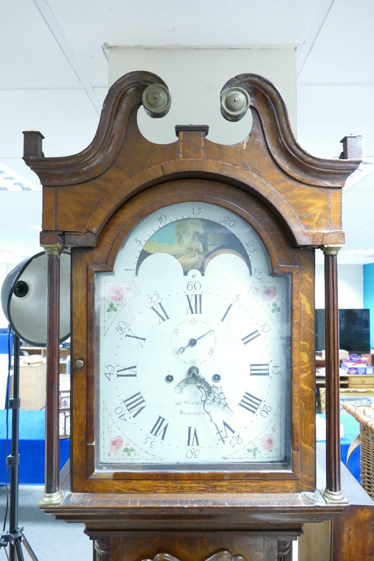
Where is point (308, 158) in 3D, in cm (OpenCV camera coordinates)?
(22, -22, 69)

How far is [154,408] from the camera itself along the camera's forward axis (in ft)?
2.39

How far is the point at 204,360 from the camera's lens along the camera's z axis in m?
0.73

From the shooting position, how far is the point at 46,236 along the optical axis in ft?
2.26

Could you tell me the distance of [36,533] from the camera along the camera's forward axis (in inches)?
94.7

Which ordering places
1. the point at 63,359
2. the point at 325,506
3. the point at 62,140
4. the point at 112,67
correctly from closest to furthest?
the point at 325,506 → the point at 112,67 → the point at 62,140 → the point at 63,359

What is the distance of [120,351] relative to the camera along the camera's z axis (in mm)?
732

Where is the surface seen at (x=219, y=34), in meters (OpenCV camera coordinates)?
(0.07, -0.56, 0.87)

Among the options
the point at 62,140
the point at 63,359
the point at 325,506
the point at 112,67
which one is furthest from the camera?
the point at 63,359

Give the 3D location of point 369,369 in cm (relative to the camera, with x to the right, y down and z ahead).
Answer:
(313, 153, 660)

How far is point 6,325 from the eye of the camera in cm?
1045

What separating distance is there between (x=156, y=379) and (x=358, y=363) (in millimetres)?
6994

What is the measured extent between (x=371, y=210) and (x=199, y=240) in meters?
3.30

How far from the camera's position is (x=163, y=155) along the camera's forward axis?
70 cm

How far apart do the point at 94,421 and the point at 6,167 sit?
76.0 inches

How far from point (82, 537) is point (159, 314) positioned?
7.61 ft

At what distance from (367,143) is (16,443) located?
177 centimetres

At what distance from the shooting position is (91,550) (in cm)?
230

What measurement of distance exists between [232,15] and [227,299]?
59 centimetres

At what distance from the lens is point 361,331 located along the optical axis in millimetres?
8070

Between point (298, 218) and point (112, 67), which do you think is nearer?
point (298, 218)

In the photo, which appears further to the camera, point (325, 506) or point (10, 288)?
point (10, 288)

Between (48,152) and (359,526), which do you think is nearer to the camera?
(359,526)
